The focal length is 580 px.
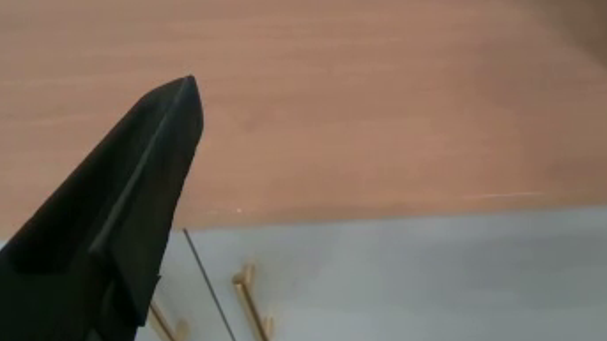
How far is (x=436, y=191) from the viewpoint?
0.399 meters

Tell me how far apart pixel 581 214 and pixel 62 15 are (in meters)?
0.520

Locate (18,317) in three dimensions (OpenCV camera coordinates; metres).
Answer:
(-0.036, 0.018, 0.079)

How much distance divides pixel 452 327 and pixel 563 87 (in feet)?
0.860

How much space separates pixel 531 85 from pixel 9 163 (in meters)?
0.419

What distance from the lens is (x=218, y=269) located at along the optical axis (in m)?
0.454

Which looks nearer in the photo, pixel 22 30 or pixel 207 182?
pixel 207 182

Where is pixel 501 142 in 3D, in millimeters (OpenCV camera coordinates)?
(152, -22, 424)

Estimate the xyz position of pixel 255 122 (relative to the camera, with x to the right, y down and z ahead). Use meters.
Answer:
(-0.036, -0.039, 0.463)

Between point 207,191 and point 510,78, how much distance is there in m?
0.265

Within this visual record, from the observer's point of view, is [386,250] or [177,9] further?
[177,9]

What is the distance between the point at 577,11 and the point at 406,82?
8.06 inches

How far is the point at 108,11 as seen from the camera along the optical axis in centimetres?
59.3

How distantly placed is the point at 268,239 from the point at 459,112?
0.589ft

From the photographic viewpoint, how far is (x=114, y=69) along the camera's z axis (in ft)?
1.722

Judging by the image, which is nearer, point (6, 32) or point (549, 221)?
point (549, 221)

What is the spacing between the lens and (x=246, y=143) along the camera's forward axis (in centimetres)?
44.8

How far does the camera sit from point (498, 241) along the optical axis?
42.9 centimetres

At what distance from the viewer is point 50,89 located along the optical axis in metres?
0.517

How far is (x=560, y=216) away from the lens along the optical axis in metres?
0.394

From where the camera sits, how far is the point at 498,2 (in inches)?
21.53
